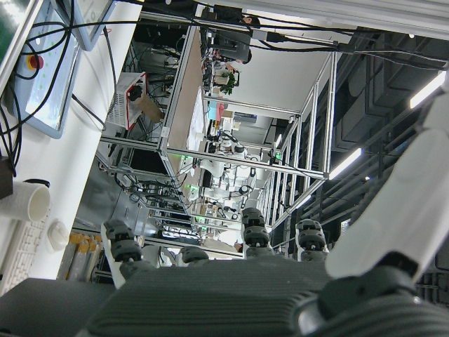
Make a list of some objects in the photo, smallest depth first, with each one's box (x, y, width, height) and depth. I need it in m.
- white mug: [0, 181, 50, 41], 0.750 m
- white keyboard: [0, 215, 48, 81], 0.804 m

